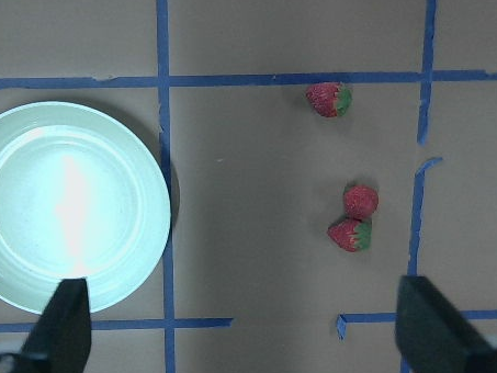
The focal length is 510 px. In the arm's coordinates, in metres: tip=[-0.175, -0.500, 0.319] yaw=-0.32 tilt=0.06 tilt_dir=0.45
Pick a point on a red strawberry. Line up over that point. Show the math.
Red strawberry: pixel (329, 98)
Where the gripper would land: (210, 152)
Error right in the picture ≈ 0.100 m
Error up in the picture ≈ 0.049 m
Picture right, in the arm's axes = (cos(yaw), sin(yaw)) = (cos(-0.32), sin(-0.32)) = (0.949, -0.315)
Picture up, in the arm's axes = (-sin(yaw), cos(yaw)) = (0.315, 0.949)
Move = error right × picture right + error up × picture up = 0.100 × (0.949, -0.315) + 0.049 × (0.315, 0.949) = (0.110, 0.015) m
New position = tip + move = (-0.175, -0.500) + (0.110, 0.015) = (-0.065, -0.485) m
Length of the move = √(0.110² + 0.015²) = 0.111 m
Lined up already (within 0.02 m)? 0.111 ≥ 0.02, so no
